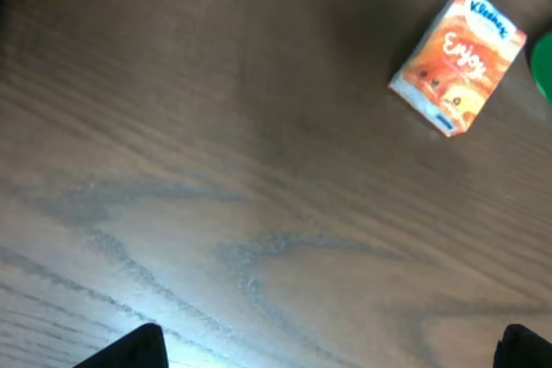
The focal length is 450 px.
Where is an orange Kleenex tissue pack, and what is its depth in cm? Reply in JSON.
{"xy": [445, 81], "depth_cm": 25.4}
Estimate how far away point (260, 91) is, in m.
0.263
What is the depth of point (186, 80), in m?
0.256
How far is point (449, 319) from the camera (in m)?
0.280
